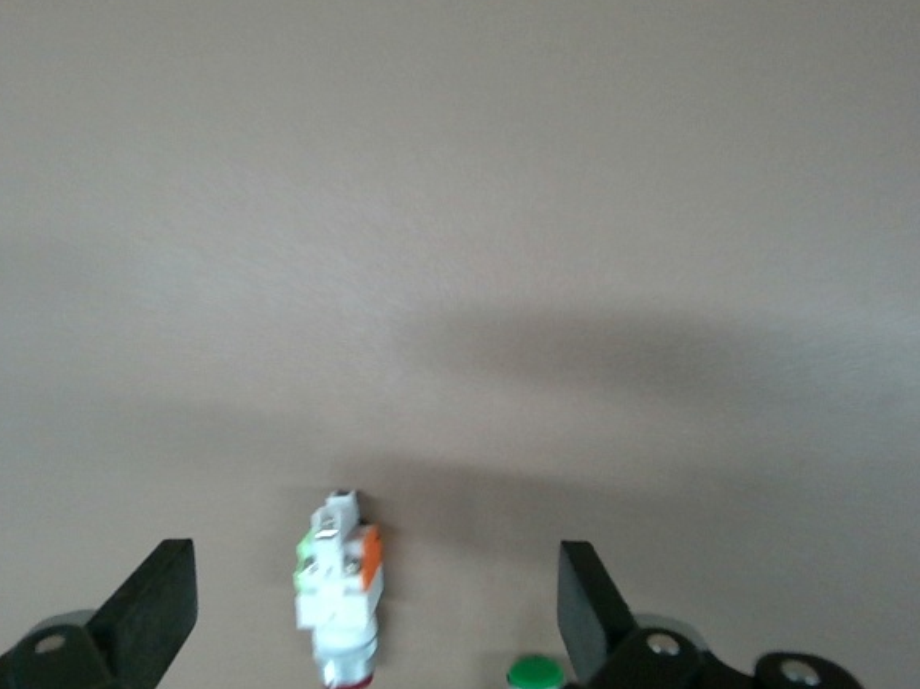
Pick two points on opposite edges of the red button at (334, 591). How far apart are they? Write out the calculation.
Real size ~ 3.9 cm
Opposite edges: (295, 593), (383, 590)
Apparent size = sqrt((383 - 295)**2 + (593 - 590)**2) = 88 px
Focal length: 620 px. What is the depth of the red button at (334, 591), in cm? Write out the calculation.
Distance = focal length * real size / apparent size = 620 * 3.9 / 88 = 27.5 cm
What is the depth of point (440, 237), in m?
0.28
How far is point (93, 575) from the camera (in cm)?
30.5
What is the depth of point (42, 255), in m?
0.30
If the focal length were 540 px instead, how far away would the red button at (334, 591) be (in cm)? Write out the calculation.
Distance = focal length * real size / apparent size = 540 * 3.9 / 88 = 23.9 cm
